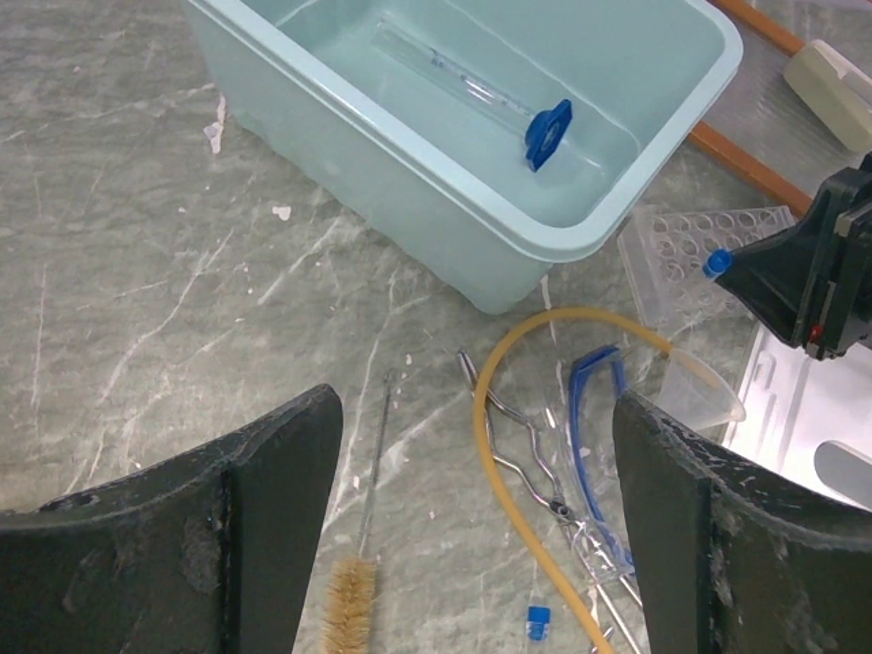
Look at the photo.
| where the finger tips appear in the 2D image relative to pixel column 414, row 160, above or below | below |
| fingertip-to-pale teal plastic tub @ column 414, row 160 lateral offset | 3 cm left |
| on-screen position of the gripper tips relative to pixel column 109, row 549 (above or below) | above |
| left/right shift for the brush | 7 cm left |
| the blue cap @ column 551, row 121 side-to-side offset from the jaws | 4 cm right |
